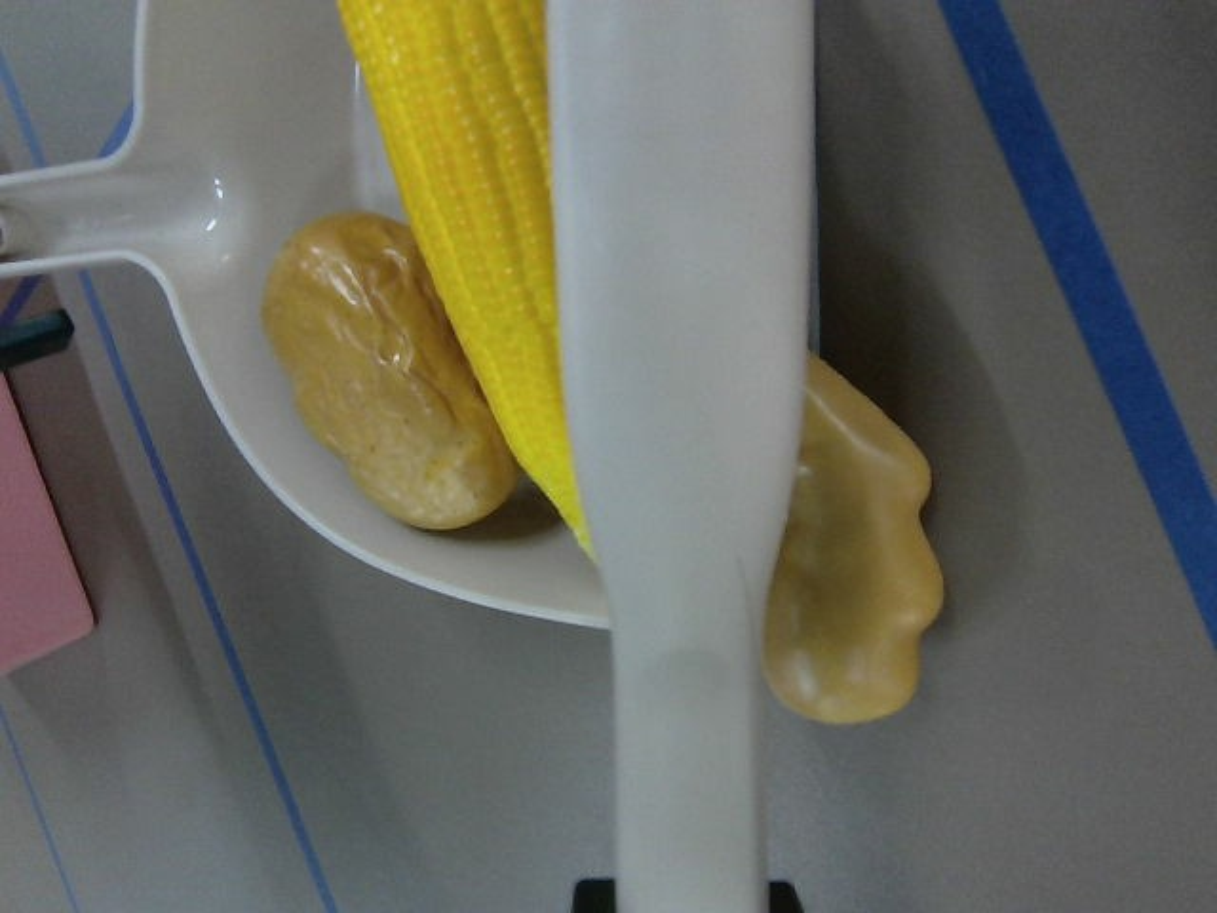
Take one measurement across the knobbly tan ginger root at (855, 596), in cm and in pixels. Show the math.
Real span ≈ 6.8 cm
Endpoints: (834, 723), (887, 417)
Span in pixels = √((887 - 834)² + (723 - 417)²) = 311 px
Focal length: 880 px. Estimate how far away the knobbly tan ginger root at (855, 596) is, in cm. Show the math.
Distance = focal length × real span / span in pixels = 880 × 6.8 / 311 = 19.2 cm
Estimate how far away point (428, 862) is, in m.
0.355
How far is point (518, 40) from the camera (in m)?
0.193
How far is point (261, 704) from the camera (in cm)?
41.0
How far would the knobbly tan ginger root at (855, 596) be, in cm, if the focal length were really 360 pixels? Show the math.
Distance = focal length × real span / span in pixels = 360 × 6.8 / 311 = 7.9 cm
